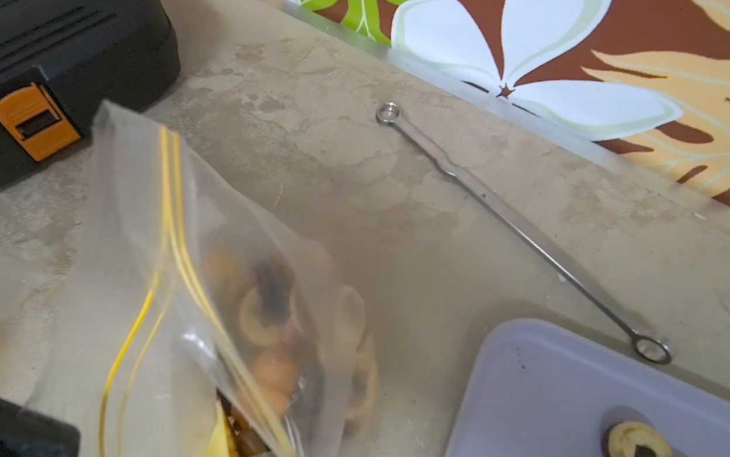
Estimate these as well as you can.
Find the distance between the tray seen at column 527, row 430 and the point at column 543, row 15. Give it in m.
I get 0.269 meters.
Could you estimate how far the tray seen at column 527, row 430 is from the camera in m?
It's roughly 0.232 meters from the lens.
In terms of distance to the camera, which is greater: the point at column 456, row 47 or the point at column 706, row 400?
That's the point at column 456, row 47.
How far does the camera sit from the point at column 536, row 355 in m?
0.253 meters or so.
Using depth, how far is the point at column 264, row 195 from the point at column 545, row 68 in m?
About 0.241 meters, straight-line.
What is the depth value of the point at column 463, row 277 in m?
Somewhere near 0.276 meters.
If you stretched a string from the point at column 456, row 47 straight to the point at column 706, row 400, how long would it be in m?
The distance is about 0.290 meters.
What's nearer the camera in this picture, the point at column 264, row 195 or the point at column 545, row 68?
The point at column 264, row 195, it seems.
